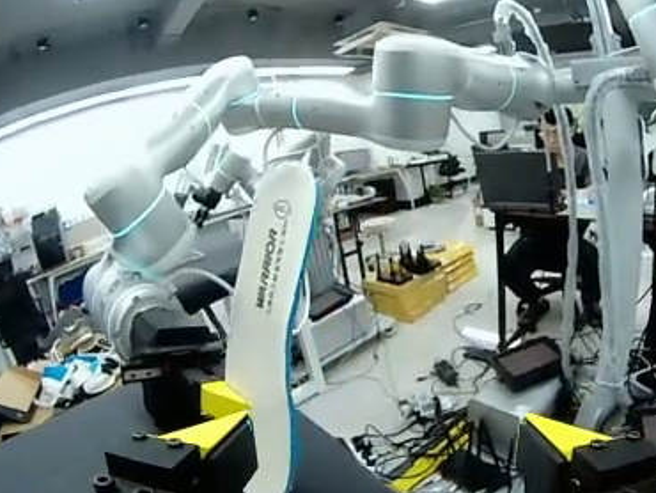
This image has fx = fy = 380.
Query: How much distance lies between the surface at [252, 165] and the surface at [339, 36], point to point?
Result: 4.56 meters
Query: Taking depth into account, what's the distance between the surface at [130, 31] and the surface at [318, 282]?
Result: 3.97 meters
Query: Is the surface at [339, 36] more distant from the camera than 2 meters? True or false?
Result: True
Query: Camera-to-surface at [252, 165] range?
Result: 1.48 meters
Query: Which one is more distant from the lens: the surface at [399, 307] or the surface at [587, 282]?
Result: The surface at [399, 307]
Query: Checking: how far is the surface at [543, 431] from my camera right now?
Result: 0.08 meters
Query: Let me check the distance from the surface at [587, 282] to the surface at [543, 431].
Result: 1.93 meters
